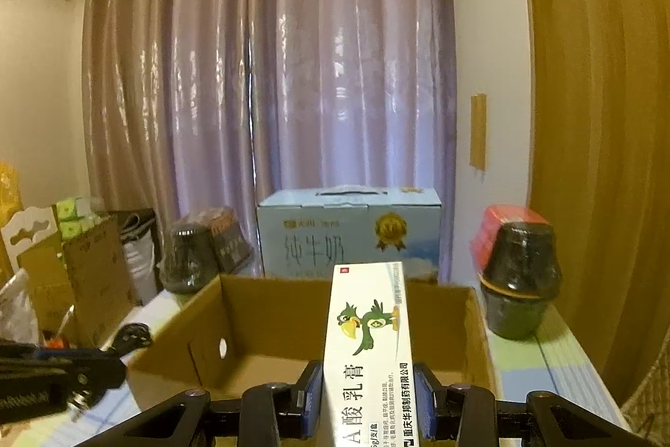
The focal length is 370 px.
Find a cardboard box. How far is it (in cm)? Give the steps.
Position in the image: (309, 231)
Opposite edges: (259, 230), (439, 235)
Span in pixels = √((439 − 259)² + (235 − 230)²) = 180 px
Physical span ≈ 27.2 cm
Depth = focal length × physical span ÷ span in pixels = 370 × 27.2 ÷ 180 = 55.9 cm
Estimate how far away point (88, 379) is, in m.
0.145
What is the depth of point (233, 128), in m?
1.369
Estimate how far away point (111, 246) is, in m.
1.142
